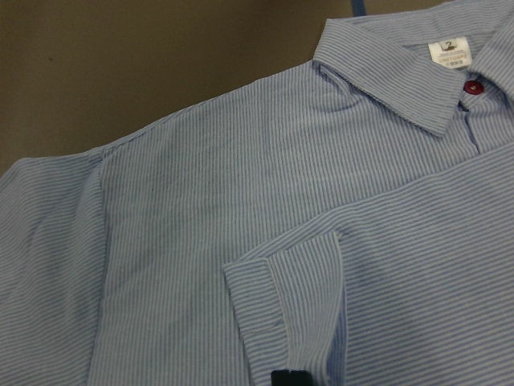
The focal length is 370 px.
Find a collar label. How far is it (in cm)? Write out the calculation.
Pixel: (450, 52)
Edge pixels: (432, 57), (470, 50)
Span in pixels = sqrt((470 - 432)**2 + (57 - 50)**2) = 39 px
Physical span ~ 2.6 cm
Depth = focal length * physical span / span in pixels = 370 * 2.6 / 39 = 24.7 cm
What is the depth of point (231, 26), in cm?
31.6
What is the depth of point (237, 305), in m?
0.217
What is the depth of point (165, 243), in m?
0.244
